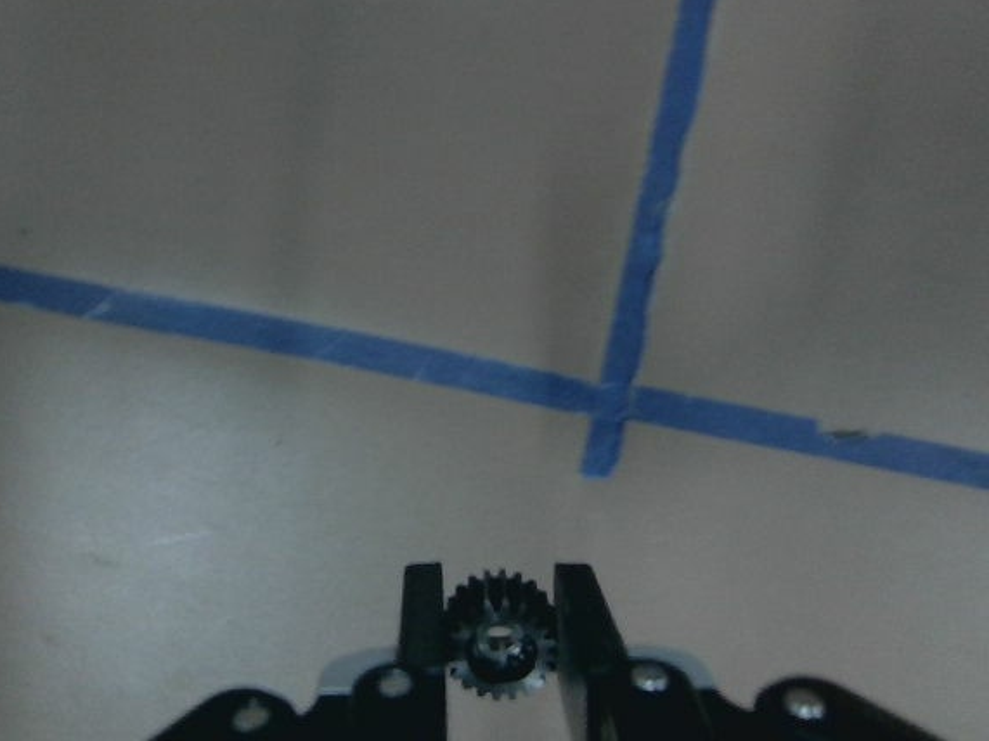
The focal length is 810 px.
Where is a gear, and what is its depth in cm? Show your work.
Position in the image: (497, 615)
Edge pixels: (498, 574), (504, 695)
Span in pixels = √((504 - 498)² + (695 - 574)²) = 121 px
Real span ≈ 2.2 cm
Distance from the camera = focal length × real span / span in pixels = 810 × 2.2 / 121 = 14.7 cm
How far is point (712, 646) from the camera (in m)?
0.223
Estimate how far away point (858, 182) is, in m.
0.207
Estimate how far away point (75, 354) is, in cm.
21.9
